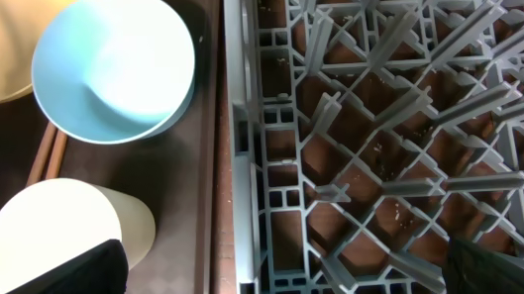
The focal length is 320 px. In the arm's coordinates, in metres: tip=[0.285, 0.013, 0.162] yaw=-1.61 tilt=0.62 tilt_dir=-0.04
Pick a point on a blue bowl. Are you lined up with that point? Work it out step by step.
Blue bowl: at (115, 56)
Where the gripper would land if lowered straight down: (278, 231)
Offset right in the picture ≈ -0.140 m
Offset up in the picture ≈ 0.144 m
Picture right, in the arm's axes = (cos(yaw), sin(yaw)) = (cos(-1.61), sin(-1.61)) = (-0.039, -0.999)
Picture up, in the arm's axes = (-sin(yaw), cos(yaw)) = (0.999, -0.039)
Move = offset right × picture right + offset up × picture up = -0.140 × (-0.039, -0.999) + 0.144 × (0.999, -0.039) = (0.149, 0.134) m
Goal = tip + move = (0.285, 0.013) + (0.149, 0.134) = (0.434, 0.147) m
Length of the move = √(0.149² + 0.134²) = 0.200 m
Lined up (within 0.02 m)? 0.200 ≥ 0.02, so no
